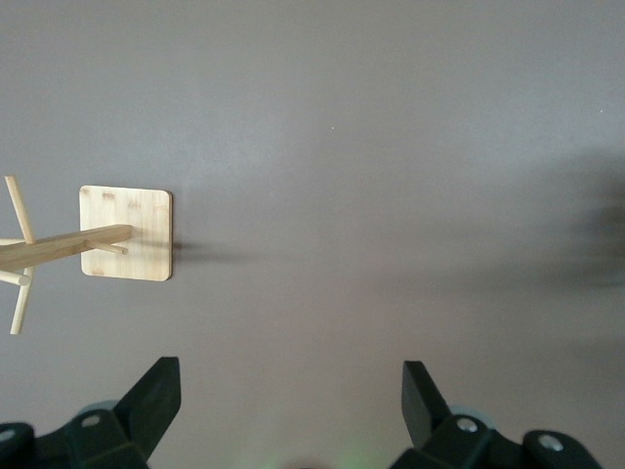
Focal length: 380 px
The picture puts the spot at column 339, row 265 at a depth of 25.9 inches.
The range from the camera to the spot at column 456, row 78 is 24.0 inches.
Seen from the camera, the spot at column 98, row 43 lies at a depth of 24.7 inches.
